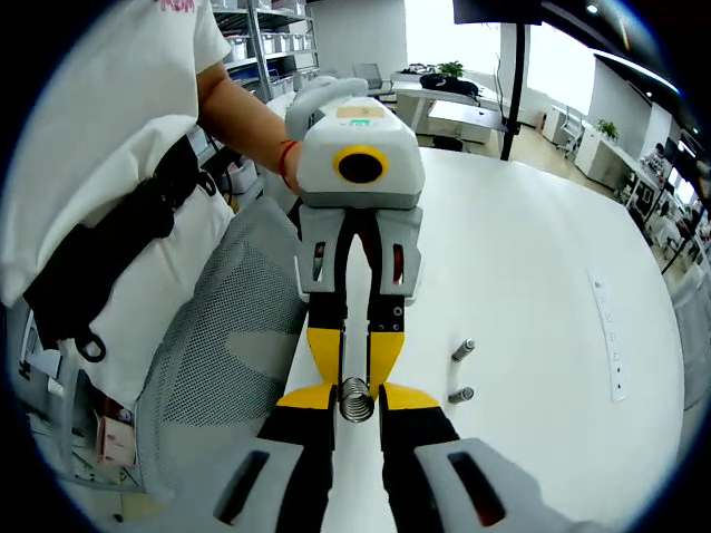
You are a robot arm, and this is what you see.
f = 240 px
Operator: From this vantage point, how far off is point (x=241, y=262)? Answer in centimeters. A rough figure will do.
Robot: Close to 30cm.
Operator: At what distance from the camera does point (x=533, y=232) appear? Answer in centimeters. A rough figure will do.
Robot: Roughly 41cm.
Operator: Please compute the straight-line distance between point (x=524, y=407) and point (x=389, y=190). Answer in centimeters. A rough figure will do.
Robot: About 33cm.
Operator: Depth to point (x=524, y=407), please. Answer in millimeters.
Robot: Around 218mm.
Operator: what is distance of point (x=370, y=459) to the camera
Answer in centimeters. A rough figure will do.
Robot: Approximately 21cm.
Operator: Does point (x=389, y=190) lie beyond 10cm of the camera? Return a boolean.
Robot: True
